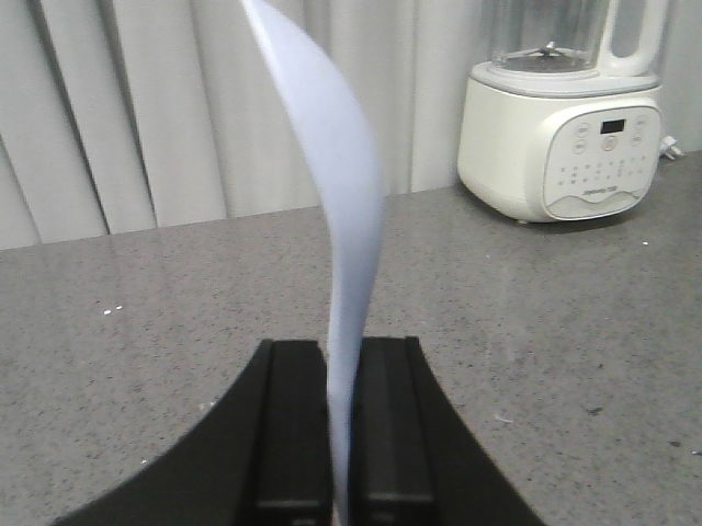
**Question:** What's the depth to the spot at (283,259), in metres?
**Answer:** 0.645 m

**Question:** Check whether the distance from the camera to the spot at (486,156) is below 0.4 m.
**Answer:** No

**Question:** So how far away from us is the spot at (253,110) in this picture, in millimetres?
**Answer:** 704 mm

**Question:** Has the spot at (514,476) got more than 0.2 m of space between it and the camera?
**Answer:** Yes

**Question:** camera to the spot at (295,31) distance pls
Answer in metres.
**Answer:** 0.098 m

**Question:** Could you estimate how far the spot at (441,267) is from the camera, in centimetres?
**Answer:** 61.3 cm

